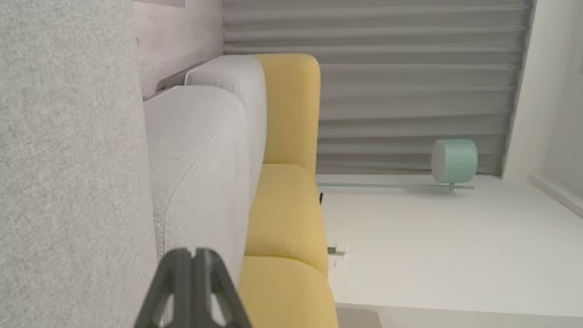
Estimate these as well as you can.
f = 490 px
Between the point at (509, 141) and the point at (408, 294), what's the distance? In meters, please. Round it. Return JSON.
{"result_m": 2.1}

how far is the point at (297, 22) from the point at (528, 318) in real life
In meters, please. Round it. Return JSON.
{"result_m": 2.4}

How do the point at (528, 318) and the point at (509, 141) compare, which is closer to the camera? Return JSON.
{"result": "point at (528, 318)"}

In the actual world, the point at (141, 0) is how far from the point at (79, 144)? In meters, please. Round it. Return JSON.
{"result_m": 1.5}

